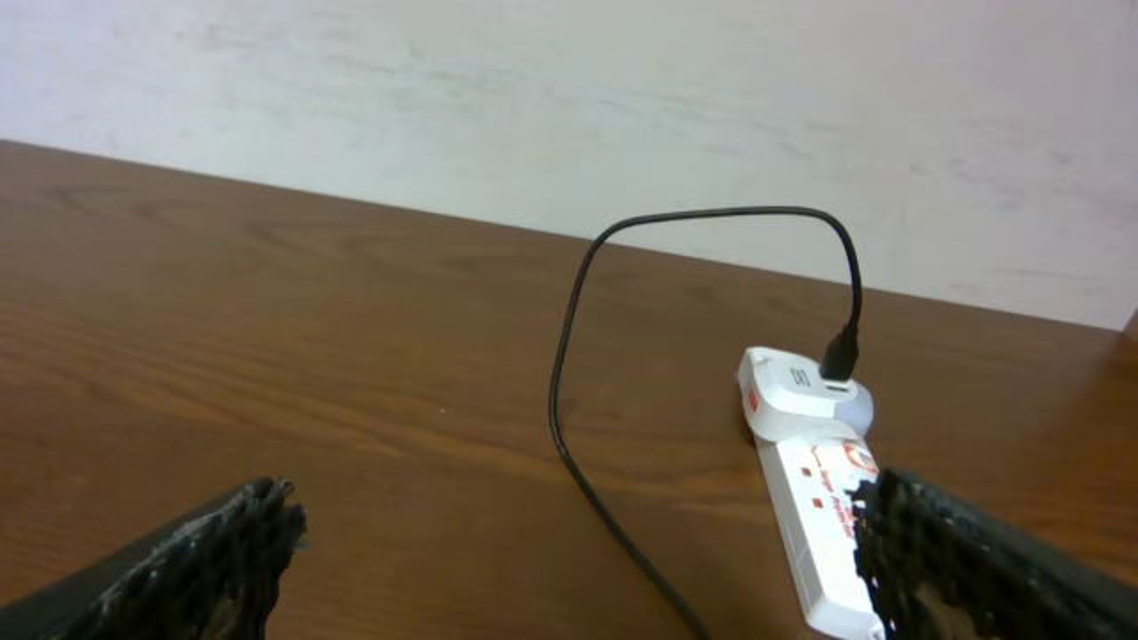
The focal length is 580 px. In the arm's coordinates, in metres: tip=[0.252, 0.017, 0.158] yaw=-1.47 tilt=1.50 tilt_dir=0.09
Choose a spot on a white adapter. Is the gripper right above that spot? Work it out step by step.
White adapter: pixel (808, 411)
Spot straight below the gripper: below the image
Error right in the image ≈ 0.152 m
Error up in the image ≈ 0.197 m
Image right, in the arm's axes = (cos(yaw), sin(yaw)) = (cos(-1.47), sin(-1.47)) = (0.101, -0.995)
Image up, in the arm's axes = (-sin(yaw), cos(yaw)) = (0.995, 0.101)
Move = error right * image right + error up * image up = 0.152 * (0.101, -0.995) + 0.197 * (0.995, 0.101) = (0.211, -0.131) m
New position = tip + move = (0.252, 0.017) + (0.211, -0.131) = (0.463, -0.114) m
Length of the move = sqrt(0.211^2 + (-0.131)^2) = 0.248 m
Lined up (within 0.02 m)? 0.248 >= 0.02, so no
